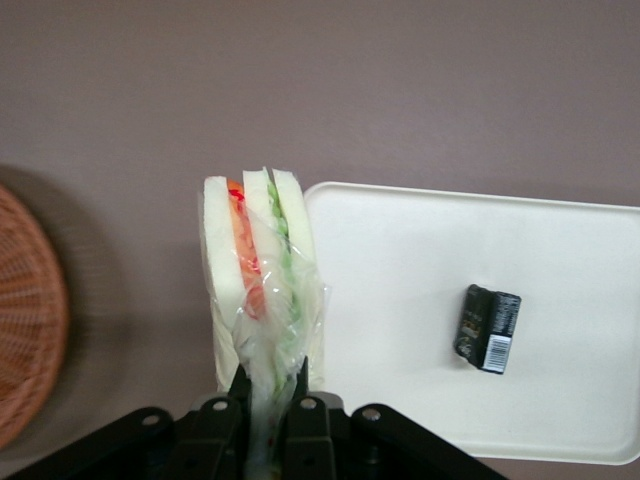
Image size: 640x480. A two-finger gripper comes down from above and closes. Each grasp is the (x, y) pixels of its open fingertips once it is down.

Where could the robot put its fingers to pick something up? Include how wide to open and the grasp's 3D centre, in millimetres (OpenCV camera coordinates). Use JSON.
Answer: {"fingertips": [[460, 363], [505, 285]], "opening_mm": 87, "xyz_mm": [155, 77, 373]}

